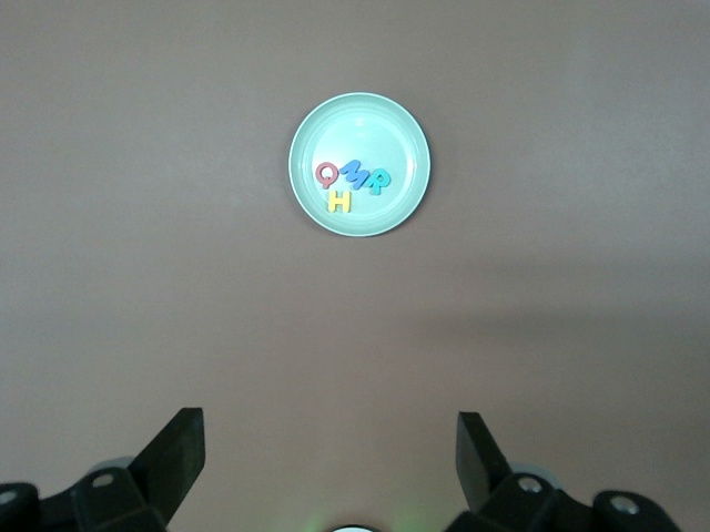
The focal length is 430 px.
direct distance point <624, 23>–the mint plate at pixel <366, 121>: 0.376 m
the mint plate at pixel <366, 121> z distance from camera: 0.614 m
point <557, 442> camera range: 0.682 m
